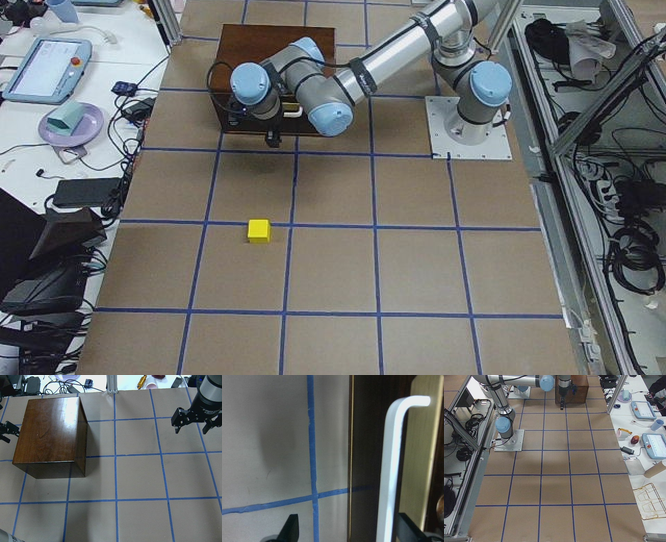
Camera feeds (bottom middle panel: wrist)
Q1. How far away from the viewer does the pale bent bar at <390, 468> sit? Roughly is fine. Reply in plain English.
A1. The distance from the camera to the pale bent bar at <390, 468> comes out to 132 mm.

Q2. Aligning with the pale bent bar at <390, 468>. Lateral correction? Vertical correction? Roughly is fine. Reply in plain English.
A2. For the TCP to aim directly at the pale bent bar at <390, 468>, the required in-plane correction is 34 mm to the right and 53 mm up.

